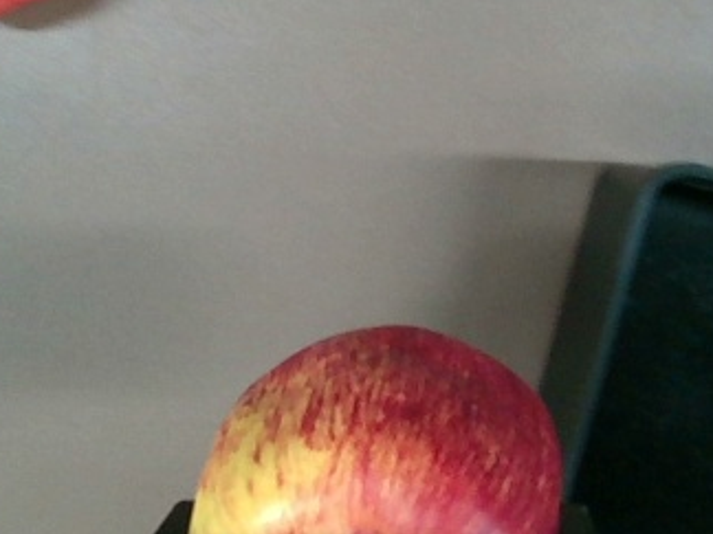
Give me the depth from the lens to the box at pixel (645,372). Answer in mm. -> 374 mm
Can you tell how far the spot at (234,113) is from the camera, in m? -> 0.365 m
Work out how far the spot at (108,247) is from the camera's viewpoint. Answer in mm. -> 381 mm
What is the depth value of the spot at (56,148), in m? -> 0.373 m
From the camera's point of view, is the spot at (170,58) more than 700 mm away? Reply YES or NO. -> NO
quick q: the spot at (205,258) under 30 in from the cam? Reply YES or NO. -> YES
